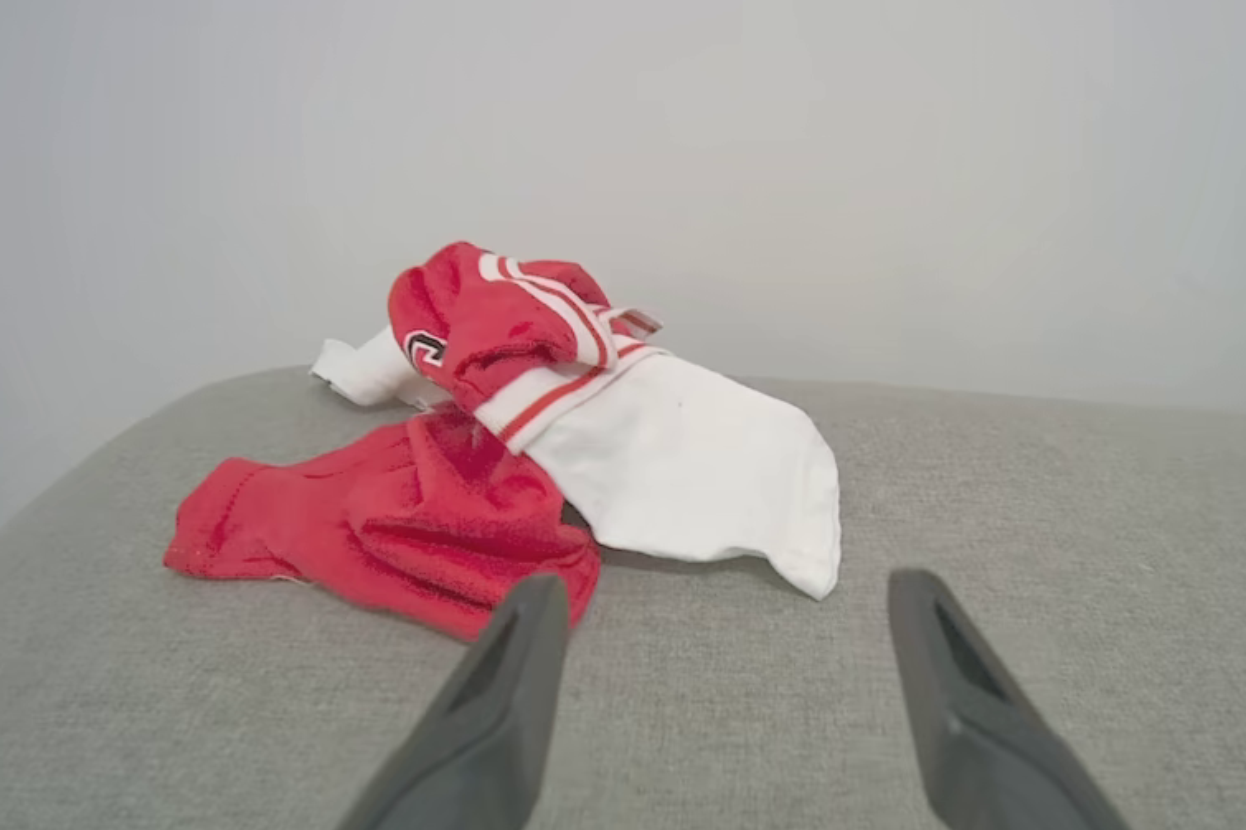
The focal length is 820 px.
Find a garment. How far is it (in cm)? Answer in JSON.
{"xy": [416, 522], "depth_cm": 24.5}
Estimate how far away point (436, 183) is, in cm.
55.5
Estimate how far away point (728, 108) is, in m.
0.532
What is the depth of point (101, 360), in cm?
61.6
